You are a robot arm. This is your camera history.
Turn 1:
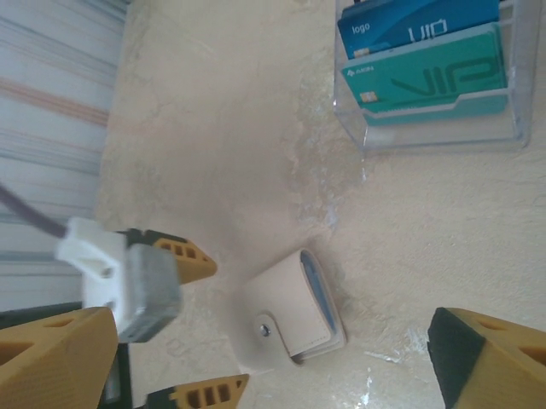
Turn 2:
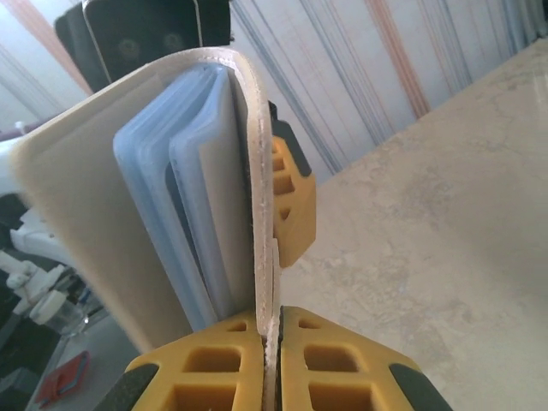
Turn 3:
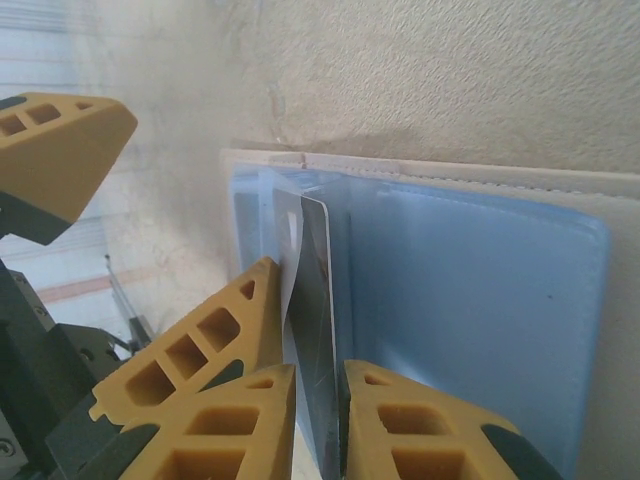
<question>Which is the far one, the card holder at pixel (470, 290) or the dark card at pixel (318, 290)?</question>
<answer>Probably the dark card.</answer>
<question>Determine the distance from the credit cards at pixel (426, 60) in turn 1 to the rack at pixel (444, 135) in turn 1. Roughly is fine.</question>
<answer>The distance is about 5 cm.</answer>
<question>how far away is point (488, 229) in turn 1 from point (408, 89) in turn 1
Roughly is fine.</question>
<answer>~10 cm</answer>
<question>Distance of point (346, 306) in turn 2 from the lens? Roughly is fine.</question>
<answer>Looks like 45 cm.</answer>
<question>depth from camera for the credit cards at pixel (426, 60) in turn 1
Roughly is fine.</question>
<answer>It's roughly 19 cm from the lens.</answer>
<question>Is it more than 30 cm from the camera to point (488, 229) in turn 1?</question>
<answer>nope</answer>
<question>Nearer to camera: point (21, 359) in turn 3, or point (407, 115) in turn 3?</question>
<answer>Point (407, 115) in turn 3 is closer to the camera.</answer>
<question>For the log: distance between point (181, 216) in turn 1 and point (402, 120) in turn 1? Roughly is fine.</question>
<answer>Close to 29 cm.</answer>
